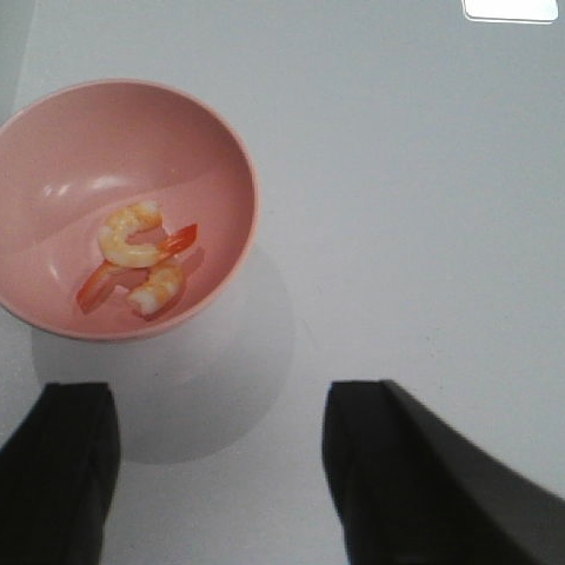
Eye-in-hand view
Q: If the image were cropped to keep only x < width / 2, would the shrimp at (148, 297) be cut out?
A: no
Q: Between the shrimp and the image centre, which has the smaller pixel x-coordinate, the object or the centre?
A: the object
